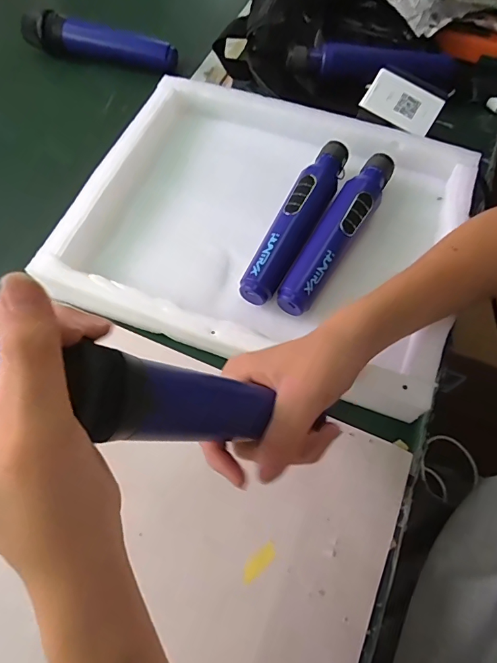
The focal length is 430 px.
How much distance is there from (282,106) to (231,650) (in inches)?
19.46

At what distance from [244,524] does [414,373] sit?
17.5 cm

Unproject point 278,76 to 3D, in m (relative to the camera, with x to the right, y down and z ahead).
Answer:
(0.037, -0.312, 0.521)

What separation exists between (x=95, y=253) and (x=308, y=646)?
352 mm

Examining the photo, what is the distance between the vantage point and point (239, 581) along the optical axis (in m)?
0.309

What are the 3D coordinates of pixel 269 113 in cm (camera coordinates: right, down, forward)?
(2.3, -23.9, 46.6)

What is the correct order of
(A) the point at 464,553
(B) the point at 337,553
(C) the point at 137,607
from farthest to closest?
(A) the point at 464,553, (B) the point at 337,553, (C) the point at 137,607

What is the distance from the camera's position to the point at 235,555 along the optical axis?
315 millimetres

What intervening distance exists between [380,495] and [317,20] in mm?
551

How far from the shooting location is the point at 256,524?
0.325 metres

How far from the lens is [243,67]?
0.523 metres

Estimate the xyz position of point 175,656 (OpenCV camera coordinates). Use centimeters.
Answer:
(-4.9, 21.8, 28.7)

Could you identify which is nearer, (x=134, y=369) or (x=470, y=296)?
(x=134, y=369)

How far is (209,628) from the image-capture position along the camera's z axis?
0.296 m

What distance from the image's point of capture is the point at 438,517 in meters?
0.435

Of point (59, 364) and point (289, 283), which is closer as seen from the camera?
point (59, 364)

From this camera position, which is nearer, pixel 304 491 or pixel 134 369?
pixel 134 369

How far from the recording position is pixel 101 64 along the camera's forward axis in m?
0.564

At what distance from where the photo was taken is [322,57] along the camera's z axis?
1.591 feet

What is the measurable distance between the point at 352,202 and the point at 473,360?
345 mm

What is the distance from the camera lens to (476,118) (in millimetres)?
530

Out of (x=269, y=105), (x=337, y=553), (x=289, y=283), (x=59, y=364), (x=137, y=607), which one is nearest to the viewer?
(x=59, y=364)

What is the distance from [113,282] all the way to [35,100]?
325 millimetres
